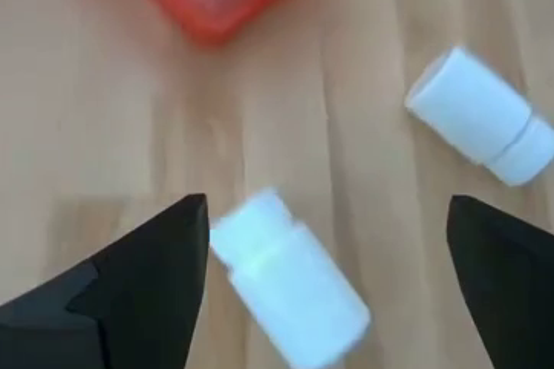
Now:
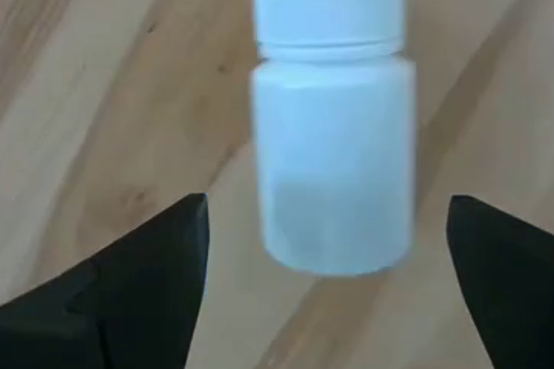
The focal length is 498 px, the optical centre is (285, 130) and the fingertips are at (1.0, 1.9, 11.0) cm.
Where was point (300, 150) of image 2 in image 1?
[278, 298]
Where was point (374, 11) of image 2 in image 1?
[268, 207]
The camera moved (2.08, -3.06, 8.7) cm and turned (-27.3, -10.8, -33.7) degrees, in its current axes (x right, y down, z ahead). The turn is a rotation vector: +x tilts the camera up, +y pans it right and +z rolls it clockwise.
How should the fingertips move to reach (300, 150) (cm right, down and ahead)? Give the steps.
Same point in image 1: (278, 298)
Lens distortion: small
Without the rotation = (278, 298) rotated by (27.3, 10.8, 33.7) degrees = (346, 63)
Parallax in y = 63 − 150 = -87 px
Pixels from centre = 63 − 130 = -67 px
Depth = (focal length × move down − pixels from centre × move ahead) ÷ parallax = (498 × (-3.06) − (-67) × 8.7) ÷ (-87) = (-1523.88 − (-582.9)) ÷ (-87) = -940.98 ÷ (-87) = 10.8 cm
Right of the camera = (x − centre x) × depth ÷ focal length = (300 − 285) × 10.8 ÷ 498 = 0.3 cm
Down from the camera = (y − centre y) × depth ÷ focal length = (150 − 130) × 10.8 ÷ 498 = 0.4 cm
Offset = (right, down, depth) − fingertips = (0.3, 0.4, 10.8) − (1.0, 1.9, 11.0) = (-0.7, -1.5, -0.2) cm
Between the fingers? maybe
